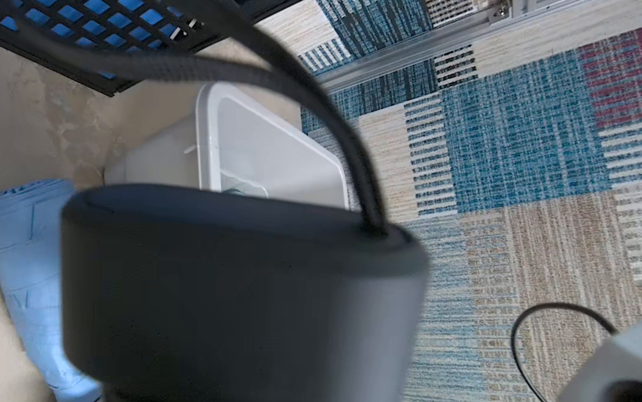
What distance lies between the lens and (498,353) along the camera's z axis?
67.6 centimetres

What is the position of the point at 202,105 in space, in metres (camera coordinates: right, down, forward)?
(-0.083, -0.061, 0.266)

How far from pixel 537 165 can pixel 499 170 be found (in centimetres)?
4.7

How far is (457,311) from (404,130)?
1.022ft

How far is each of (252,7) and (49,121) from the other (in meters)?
0.19

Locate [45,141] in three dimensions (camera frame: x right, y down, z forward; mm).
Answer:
(-227, -48, 289)

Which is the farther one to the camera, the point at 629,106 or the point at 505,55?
the point at 505,55

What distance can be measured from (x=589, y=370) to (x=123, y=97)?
1.315ft

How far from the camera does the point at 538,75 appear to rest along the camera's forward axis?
73.8 cm

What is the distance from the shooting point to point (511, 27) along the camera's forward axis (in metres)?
0.77

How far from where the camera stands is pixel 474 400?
2.214ft

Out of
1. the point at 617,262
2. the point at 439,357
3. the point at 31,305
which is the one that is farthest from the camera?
the point at 439,357

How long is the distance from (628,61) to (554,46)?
89 mm

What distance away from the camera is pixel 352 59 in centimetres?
85.0

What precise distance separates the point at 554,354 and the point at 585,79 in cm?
37.3

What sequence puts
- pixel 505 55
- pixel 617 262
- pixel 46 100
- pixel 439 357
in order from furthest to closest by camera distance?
pixel 505 55 > pixel 439 357 > pixel 617 262 > pixel 46 100

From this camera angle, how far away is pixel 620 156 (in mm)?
674

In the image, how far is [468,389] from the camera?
68.0 centimetres

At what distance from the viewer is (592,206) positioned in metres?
0.67

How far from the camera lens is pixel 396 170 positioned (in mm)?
803

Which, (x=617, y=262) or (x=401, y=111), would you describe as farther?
(x=401, y=111)

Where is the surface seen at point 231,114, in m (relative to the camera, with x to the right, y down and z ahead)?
(-0.076, -0.067, 0.325)

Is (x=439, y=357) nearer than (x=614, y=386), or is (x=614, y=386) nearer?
(x=614, y=386)
